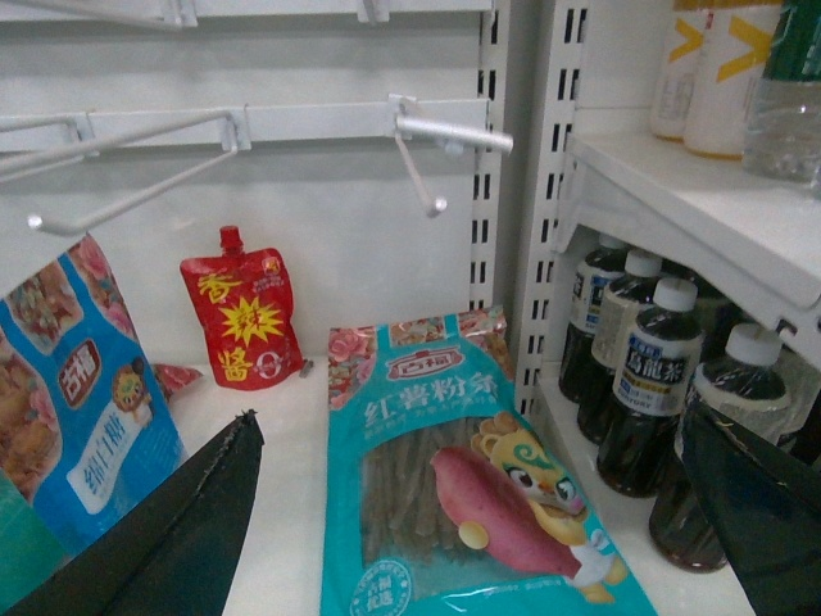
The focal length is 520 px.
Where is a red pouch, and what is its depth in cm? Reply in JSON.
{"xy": [244, 322], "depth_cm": 52.2}
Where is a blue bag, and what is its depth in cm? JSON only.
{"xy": [78, 397], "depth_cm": 29.8}
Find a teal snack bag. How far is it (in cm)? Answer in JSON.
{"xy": [468, 502], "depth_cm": 36.0}
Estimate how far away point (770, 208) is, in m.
0.29
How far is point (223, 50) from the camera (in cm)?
43.5
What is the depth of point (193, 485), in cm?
7.6
